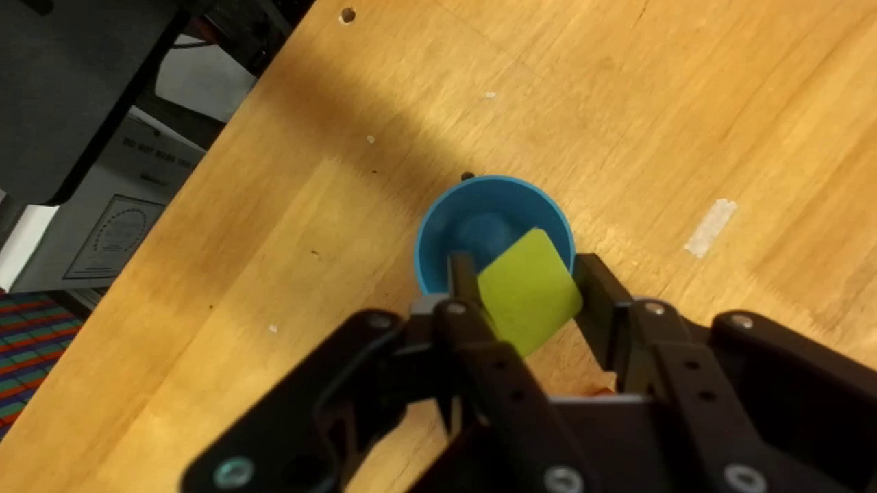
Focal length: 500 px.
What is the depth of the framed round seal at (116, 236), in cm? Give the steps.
Real size ≈ 16.7 cm
Edges: (92, 277), (139, 200)
Size in the image = √((139 − 92)² + (277 − 200)²) = 90 px
Depth = focal length × real size ÷ size in the image = 500 × 16.7 ÷ 90 = 92.8 cm
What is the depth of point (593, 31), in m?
0.320
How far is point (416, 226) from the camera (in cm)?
32.2
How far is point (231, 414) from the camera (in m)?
0.326
